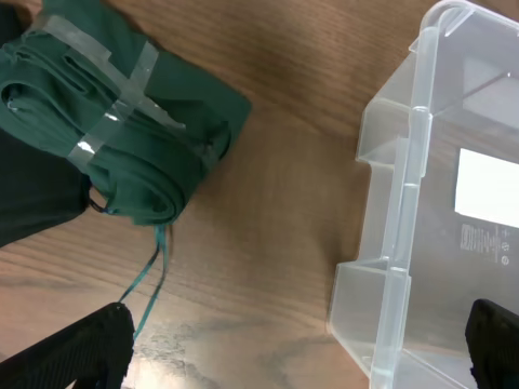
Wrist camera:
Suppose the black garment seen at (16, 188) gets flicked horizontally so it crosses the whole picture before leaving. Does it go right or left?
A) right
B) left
A)

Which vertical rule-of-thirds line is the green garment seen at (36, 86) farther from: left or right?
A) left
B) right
B)

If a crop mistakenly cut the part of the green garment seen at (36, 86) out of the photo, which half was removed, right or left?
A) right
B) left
B)

